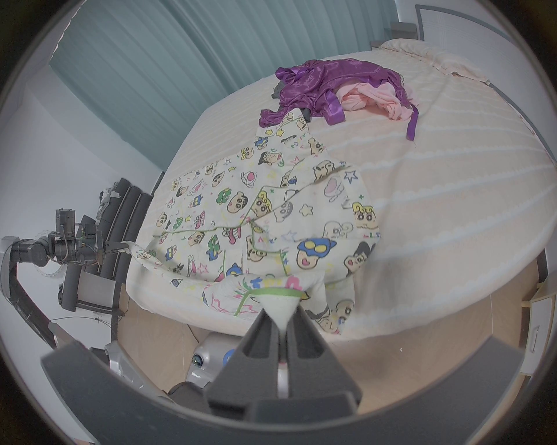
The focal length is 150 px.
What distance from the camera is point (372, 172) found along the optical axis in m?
0.226

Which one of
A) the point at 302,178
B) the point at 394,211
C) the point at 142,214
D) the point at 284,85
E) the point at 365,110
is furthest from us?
the point at 142,214

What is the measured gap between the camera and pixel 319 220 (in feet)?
0.742

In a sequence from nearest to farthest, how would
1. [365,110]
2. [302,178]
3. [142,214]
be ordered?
[302,178] < [365,110] < [142,214]

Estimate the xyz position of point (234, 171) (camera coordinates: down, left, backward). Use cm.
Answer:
(-13.2, 11.5, -36.9)

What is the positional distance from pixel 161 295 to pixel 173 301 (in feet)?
0.199

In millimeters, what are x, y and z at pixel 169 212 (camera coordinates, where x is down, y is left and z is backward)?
(-35, 368, -439)

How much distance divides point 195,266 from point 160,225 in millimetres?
270

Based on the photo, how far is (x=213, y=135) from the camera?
591 millimetres

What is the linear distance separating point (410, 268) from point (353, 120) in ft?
1.133

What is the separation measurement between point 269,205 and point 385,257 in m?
0.203

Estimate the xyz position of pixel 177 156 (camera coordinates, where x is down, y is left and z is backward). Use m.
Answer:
(-0.381, 0.576, -0.717)

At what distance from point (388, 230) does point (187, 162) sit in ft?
2.462

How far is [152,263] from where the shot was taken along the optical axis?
0.259 m

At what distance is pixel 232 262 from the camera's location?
24.3 centimetres

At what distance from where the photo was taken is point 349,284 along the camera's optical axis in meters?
0.170

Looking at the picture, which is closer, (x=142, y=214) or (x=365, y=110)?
(x=365, y=110)

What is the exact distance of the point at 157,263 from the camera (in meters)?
0.262

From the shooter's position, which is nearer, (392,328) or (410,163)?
(392,328)

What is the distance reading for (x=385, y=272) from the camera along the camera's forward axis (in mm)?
162

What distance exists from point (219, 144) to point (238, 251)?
0.463m

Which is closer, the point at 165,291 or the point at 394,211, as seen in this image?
the point at 394,211

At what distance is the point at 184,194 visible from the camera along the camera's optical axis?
454mm
